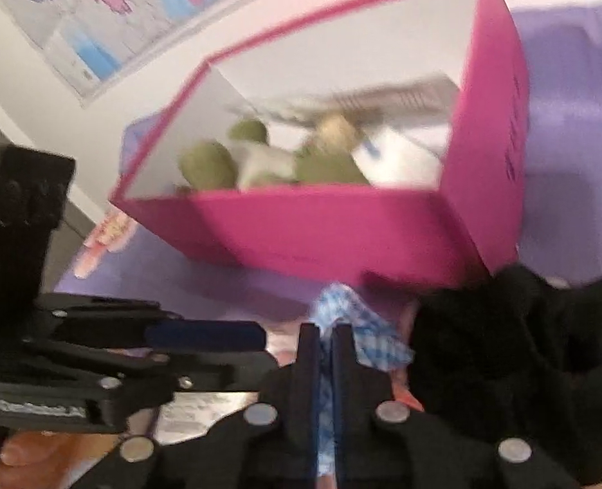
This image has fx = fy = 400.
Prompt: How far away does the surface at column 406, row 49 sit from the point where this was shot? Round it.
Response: 26 centimetres.

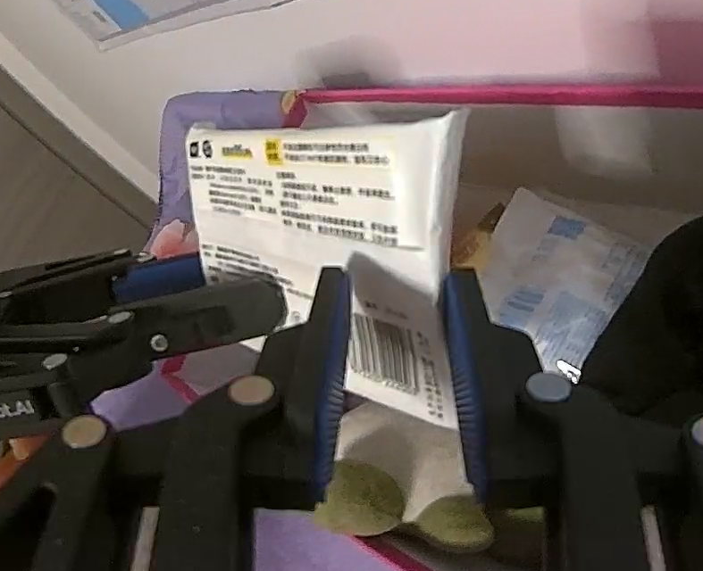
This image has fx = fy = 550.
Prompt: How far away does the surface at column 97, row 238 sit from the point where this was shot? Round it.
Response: 146 centimetres.

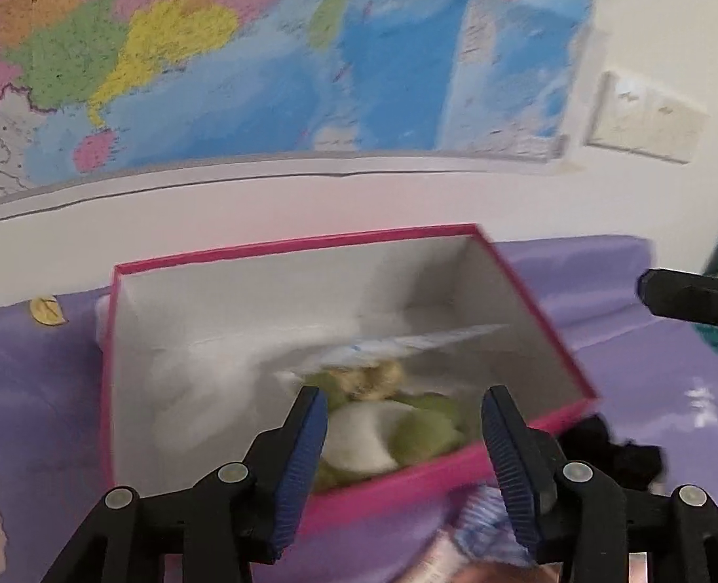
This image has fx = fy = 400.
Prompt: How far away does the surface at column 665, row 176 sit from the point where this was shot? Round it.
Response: 43 centimetres.

